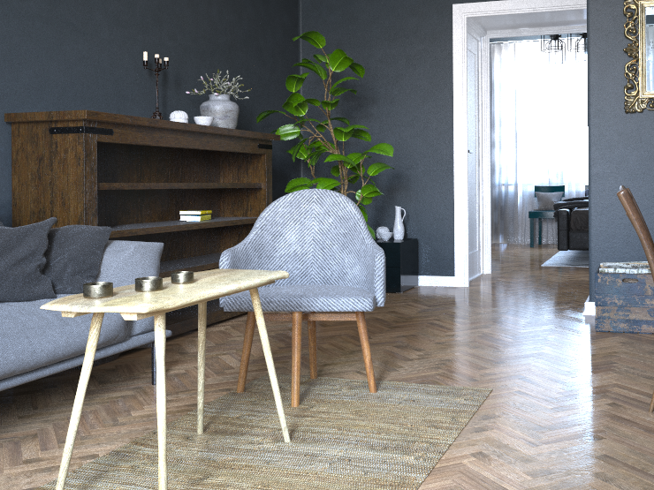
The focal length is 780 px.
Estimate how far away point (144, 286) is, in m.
2.107
